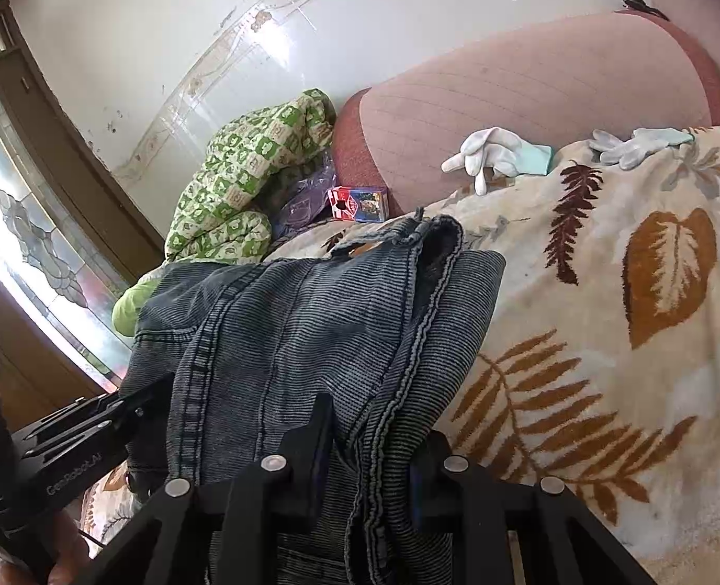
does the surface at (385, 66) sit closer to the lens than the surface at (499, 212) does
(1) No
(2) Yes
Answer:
(1)
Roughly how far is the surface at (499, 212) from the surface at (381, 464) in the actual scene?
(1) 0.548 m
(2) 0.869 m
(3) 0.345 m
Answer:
(3)
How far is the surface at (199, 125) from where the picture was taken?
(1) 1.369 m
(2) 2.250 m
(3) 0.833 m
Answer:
(3)
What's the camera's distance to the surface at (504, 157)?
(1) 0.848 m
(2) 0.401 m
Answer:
(2)
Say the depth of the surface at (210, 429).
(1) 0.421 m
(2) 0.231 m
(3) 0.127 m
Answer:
(3)
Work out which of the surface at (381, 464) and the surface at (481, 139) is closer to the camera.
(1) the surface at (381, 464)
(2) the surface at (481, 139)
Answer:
(1)
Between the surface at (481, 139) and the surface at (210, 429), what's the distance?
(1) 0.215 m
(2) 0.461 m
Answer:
(2)
